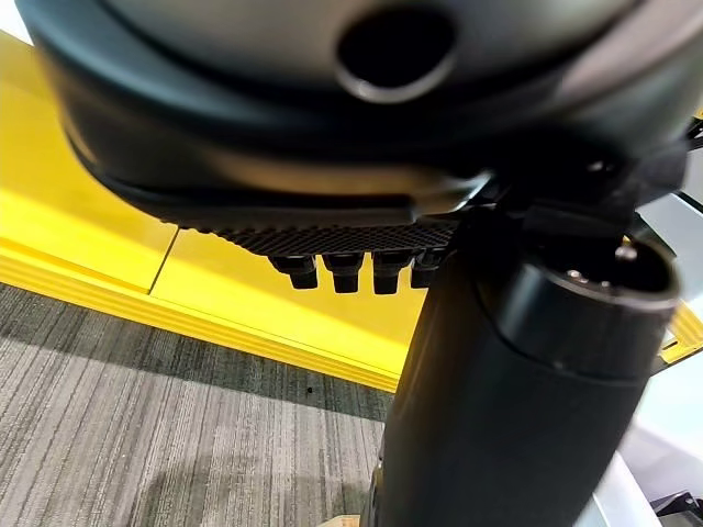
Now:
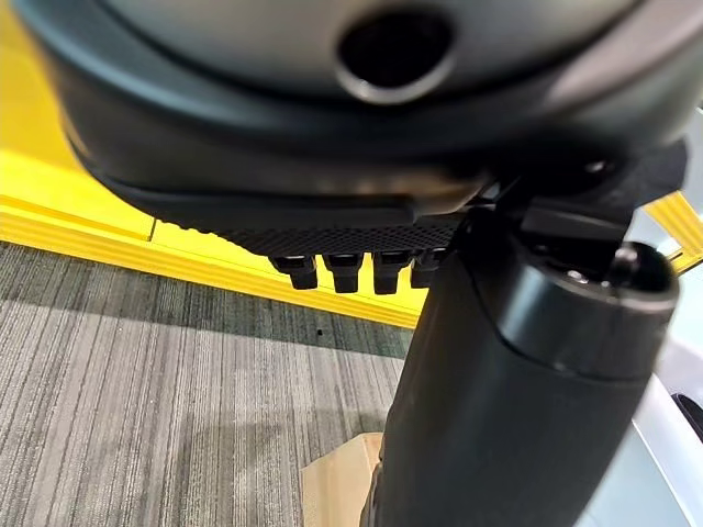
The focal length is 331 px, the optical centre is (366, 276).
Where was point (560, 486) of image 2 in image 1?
on the gripper
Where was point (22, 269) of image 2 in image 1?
[19, 306]
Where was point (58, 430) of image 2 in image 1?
[22, 480]
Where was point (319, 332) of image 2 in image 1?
[309, 389]
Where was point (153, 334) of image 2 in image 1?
[138, 382]
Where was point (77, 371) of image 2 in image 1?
[53, 417]
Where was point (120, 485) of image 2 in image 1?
out of view
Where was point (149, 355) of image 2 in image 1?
[130, 404]
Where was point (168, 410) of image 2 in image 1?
[139, 466]
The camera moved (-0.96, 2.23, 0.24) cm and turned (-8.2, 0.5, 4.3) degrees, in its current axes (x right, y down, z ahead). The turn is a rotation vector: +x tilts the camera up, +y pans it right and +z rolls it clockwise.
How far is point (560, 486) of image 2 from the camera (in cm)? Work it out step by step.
Same point in image 1: it moves with the camera, so can't triangulate
Depth ≈ 6.5 cm
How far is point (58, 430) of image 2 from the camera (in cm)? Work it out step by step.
Same point in image 1: (22, 480)
Lens distortion: too large to triangulate
Depth ≈ 40.2 cm
